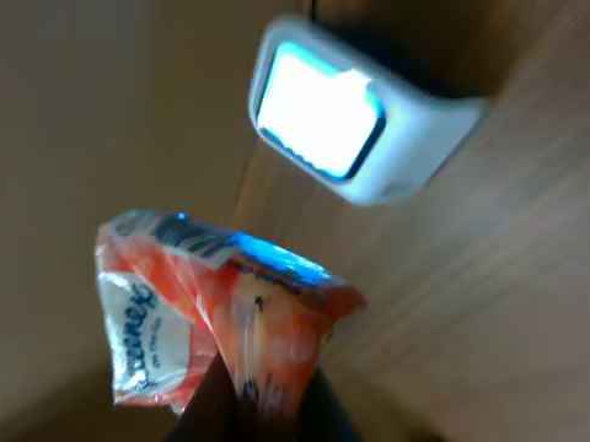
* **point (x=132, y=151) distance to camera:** 0.352 m
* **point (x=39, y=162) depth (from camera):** 0.299 m
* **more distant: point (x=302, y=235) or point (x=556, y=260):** Point (x=302, y=235)
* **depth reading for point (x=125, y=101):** 0.302 m
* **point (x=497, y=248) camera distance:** 0.281 m
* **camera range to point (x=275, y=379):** 0.069 m
